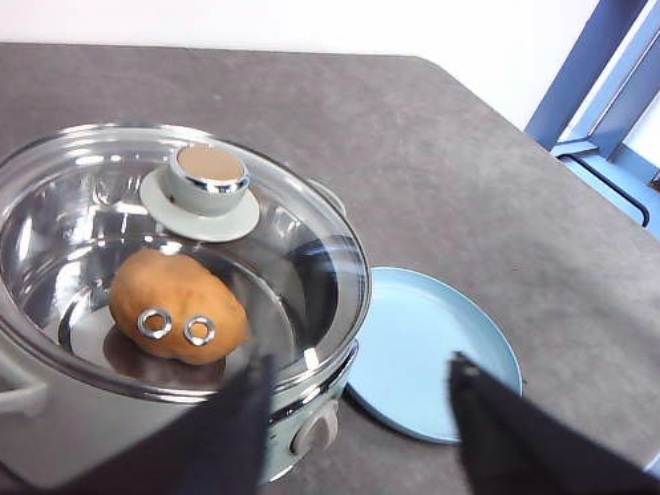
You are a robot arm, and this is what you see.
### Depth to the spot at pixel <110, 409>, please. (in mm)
294 millimetres

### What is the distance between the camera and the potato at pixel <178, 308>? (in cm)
38.6 centimetres

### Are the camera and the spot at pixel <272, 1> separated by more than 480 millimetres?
yes

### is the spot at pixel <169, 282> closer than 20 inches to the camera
yes

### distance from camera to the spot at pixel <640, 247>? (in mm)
898 millimetres

